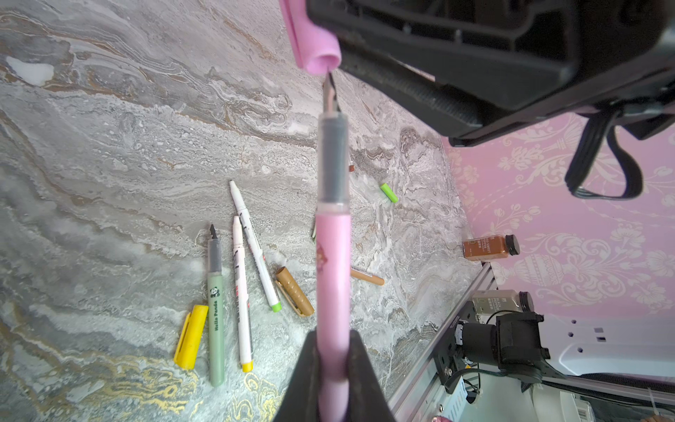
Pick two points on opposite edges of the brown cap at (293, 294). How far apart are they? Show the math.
Actual span ≈ 5.7 cm
Edges: (277, 270), (308, 316)
Span in pixels = √((308 − 277)² + (316 − 270)²) = 55 px
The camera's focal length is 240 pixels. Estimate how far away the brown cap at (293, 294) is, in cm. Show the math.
Distance from the camera = focal length × actual span ÷ span in pixels = 240 × 5.7 ÷ 55 = 24.9 cm
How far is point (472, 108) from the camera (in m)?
0.097
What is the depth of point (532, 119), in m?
0.088
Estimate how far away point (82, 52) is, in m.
0.187
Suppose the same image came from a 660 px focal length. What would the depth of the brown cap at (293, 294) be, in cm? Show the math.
Distance from the camera = focal length × actual span ÷ span in pixels = 660 × 5.7 ÷ 55 = 68.4 cm
